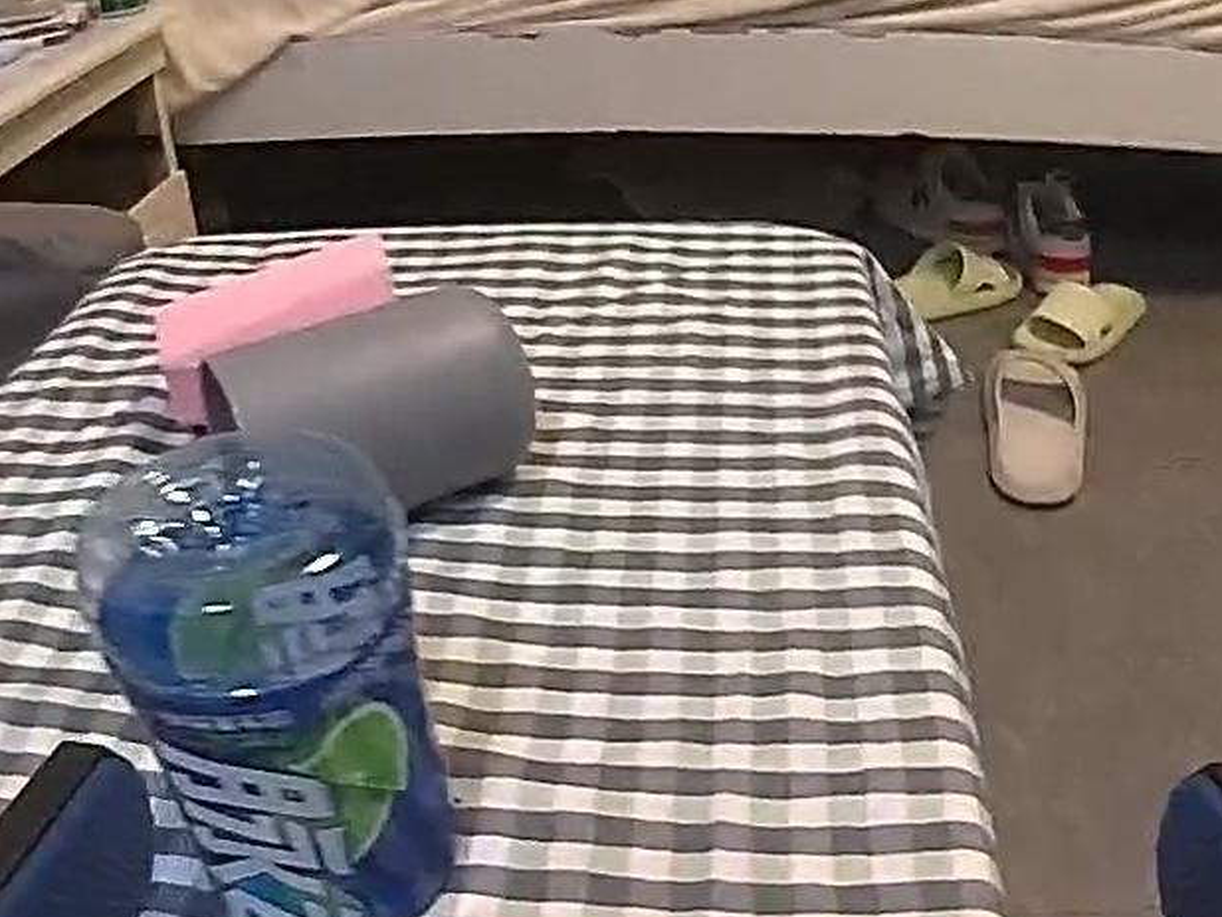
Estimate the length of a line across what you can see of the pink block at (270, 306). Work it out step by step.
Physical size ≈ 10.0 cm
Edges: (166, 379), (376, 234)
Size in the image = √((376 - 166)² + (379 - 234)²) = 255 px
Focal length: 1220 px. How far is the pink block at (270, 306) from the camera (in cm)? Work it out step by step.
Depth = focal length × physical size / size in the image = 1220 × 10.0 / 255 = 47.8 cm
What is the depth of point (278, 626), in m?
0.224
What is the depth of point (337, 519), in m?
0.242
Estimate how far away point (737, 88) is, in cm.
149.7
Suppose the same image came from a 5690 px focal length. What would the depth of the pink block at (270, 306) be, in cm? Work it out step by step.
Depth = focal length × physical size / size in the image = 5690 × 10.0 / 255 = 223.1 cm
